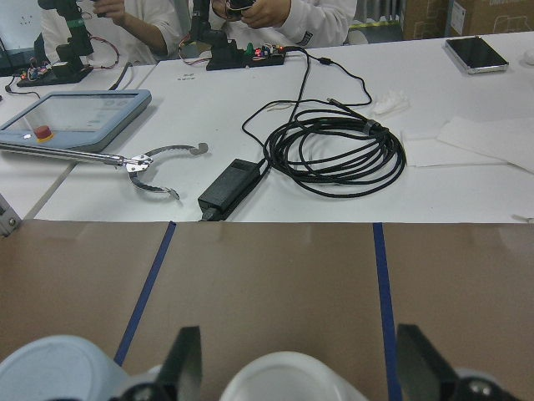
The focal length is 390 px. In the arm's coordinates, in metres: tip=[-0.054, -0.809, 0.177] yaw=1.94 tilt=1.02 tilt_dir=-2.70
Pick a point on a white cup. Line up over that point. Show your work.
White cup: pixel (294, 376)
Going straight down, the gripper lands at: (304, 385)
Gap right in the picture ≈ -0.005 m
Gap up in the picture ≈ 0.004 m
Picture right, in the arm's axes = (cos(yaw), sin(yaw)) = (cos(1.94), sin(1.94)) = (-0.361, 0.933)
Picture up, in the arm's axes = (-sin(yaw), cos(yaw)) = (-0.933, -0.361)
Move = gap right × picture right + gap up × picture up = -0.005 × (-0.361, 0.933) + 0.004 × (-0.933, -0.361) = (-0.002, -0.006) m
New position = tip + move = (-0.054, -0.809) + (-0.002, -0.006) = (-0.056, -0.815) m
Distance to move = √((-0.002)² + (-0.006)²) = 0.006 m
Lined up already (within 0.02 m)? 0.006 < 0.02, so yes
